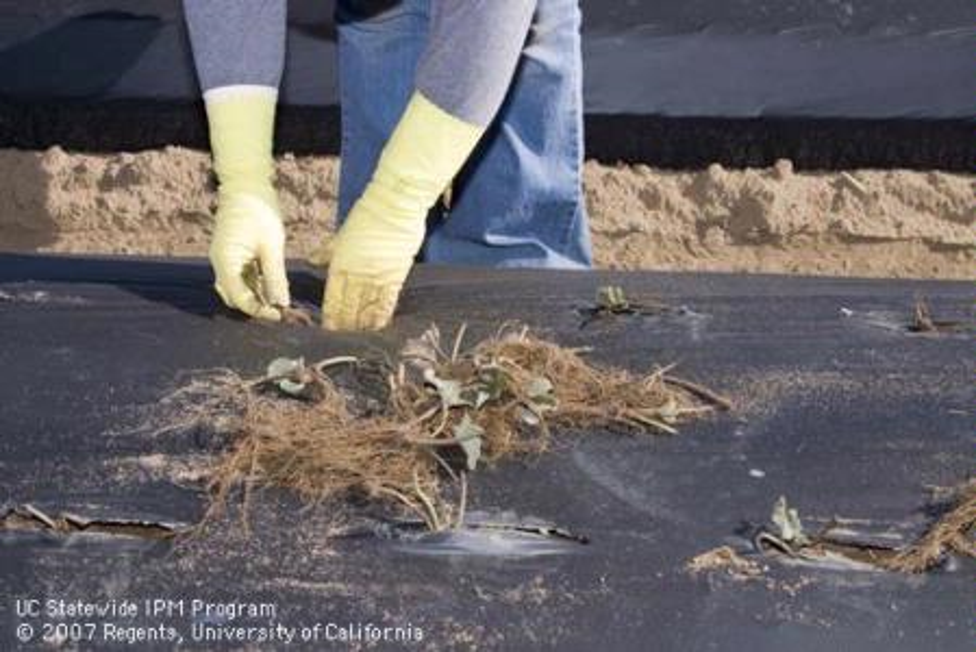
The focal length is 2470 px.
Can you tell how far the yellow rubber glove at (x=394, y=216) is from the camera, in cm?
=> Around 266.2 centimeters.
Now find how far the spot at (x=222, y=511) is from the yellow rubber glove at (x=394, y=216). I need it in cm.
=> Around 62.0 centimeters.
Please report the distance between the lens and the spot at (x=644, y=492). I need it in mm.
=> Around 2184 millimeters.
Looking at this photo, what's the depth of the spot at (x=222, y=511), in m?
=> Around 2.122 meters.
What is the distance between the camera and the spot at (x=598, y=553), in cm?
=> Around 207.5 centimeters.
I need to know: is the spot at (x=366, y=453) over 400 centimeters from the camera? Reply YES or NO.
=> NO.
